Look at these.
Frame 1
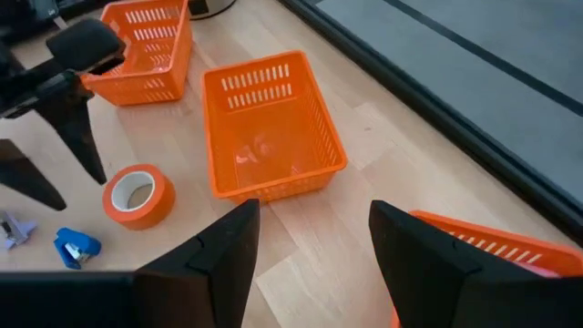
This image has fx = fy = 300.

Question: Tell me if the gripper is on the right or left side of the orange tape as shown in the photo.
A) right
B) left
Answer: A

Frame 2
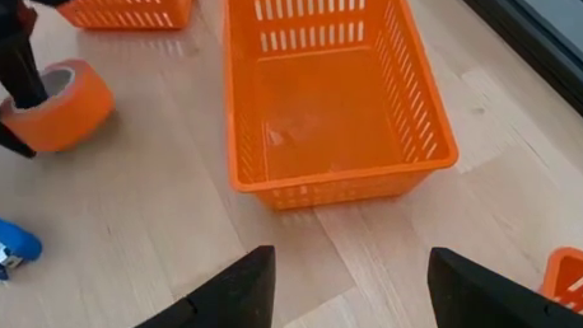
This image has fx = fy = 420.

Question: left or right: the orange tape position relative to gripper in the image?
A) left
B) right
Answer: A

